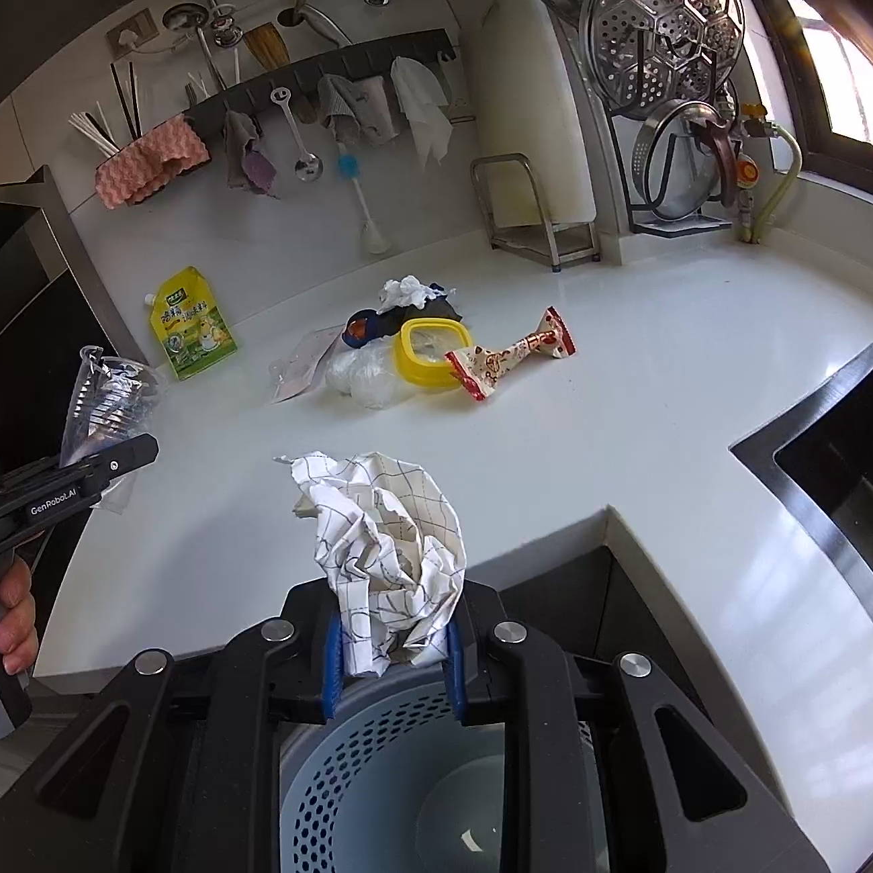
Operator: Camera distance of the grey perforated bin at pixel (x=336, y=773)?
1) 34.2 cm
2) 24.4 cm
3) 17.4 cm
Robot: 2)
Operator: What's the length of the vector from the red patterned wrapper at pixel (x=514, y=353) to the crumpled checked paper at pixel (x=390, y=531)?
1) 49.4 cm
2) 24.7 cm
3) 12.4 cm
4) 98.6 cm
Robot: 2)
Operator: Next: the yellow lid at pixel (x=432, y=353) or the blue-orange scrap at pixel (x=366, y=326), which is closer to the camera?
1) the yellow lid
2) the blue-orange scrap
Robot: 1)
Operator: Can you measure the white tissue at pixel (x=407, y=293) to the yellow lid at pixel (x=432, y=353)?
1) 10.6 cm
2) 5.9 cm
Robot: 1)
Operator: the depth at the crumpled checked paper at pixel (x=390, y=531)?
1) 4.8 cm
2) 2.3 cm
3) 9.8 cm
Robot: 3)
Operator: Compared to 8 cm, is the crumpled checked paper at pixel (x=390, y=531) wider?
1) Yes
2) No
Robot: 2)
